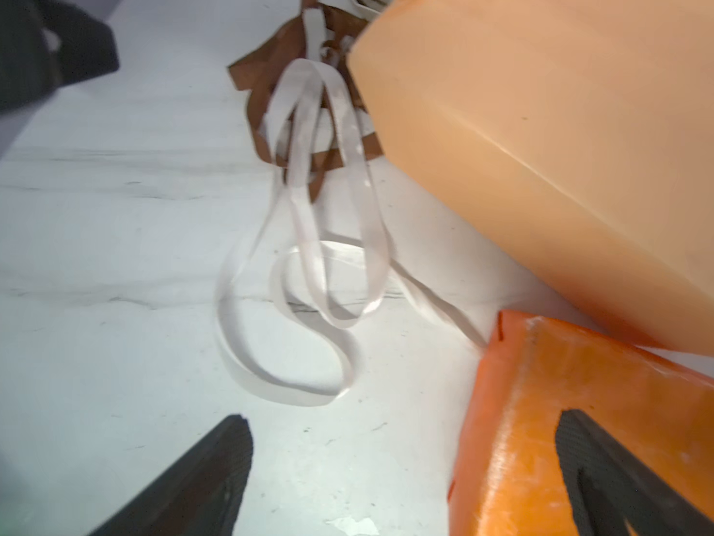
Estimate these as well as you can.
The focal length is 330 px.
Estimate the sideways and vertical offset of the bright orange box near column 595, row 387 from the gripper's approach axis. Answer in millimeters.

right: 101; down: 50

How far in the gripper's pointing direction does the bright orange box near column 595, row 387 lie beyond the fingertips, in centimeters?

6

